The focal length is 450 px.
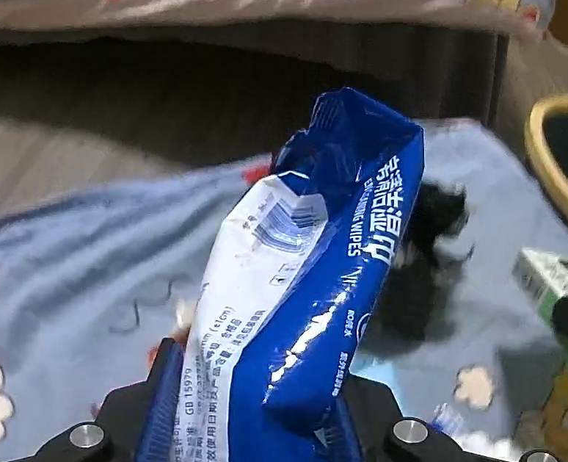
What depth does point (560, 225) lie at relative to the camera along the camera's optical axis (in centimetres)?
34.7

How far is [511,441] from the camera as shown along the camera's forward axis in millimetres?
236

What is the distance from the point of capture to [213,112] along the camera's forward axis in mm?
772

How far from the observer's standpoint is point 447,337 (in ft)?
0.923

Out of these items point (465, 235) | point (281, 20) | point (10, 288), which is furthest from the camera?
point (281, 20)

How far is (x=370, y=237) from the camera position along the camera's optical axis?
0.111 meters

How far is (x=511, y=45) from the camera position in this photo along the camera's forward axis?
45.64 inches

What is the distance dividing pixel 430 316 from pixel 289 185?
0.194 metres

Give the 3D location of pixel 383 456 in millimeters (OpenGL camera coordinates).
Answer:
(18, -39, -71)

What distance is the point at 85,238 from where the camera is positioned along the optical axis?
11.17 inches

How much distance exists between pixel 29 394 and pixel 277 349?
0.206 m

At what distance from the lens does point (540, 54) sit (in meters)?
1.157

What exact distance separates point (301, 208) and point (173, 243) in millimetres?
192

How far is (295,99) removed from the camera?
816mm

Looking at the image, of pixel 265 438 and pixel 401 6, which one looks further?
pixel 401 6

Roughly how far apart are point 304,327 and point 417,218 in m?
0.183

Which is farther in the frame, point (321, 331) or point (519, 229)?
point (519, 229)

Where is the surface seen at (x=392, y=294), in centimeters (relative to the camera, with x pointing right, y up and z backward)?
(6.3, -3.7, -25.6)

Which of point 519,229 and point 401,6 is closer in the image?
point 519,229

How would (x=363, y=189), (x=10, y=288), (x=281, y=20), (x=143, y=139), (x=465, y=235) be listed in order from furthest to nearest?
1. (x=143, y=139)
2. (x=281, y=20)
3. (x=465, y=235)
4. (x=10, y=288)
5. (x=363, y=189)

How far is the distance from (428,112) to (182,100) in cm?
43.3

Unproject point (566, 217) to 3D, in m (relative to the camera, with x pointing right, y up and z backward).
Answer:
(0.250, 0.012, -0.342)

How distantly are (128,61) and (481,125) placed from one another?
68.9 centimetres
